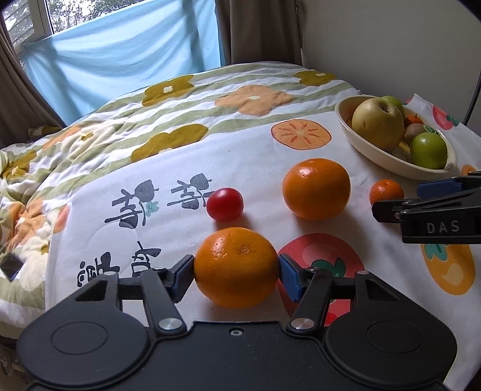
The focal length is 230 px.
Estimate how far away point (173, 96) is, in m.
0.890
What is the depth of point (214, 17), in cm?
105.5
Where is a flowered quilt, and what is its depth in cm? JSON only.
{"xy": [174, 113], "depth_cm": 76.9}
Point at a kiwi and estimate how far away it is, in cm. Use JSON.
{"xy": [415, 129], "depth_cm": 22.6}
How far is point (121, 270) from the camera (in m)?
0.182
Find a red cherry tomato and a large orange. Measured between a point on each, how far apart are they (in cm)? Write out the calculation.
Red cherry tomato: pixel (224, 202), depth ≈ 19.4 cm
Large orange: pixel (236, 263), depth ≈ 12.3 cm
Difference in the image plane ≈ 3.7 cm
Depth difference = 19.4 - 12.3 = 7.1 cm
Straight-line distance = √(difference in the image plane² + depth difference²) = √(3.7² + 7.1²) = 8.0 cm
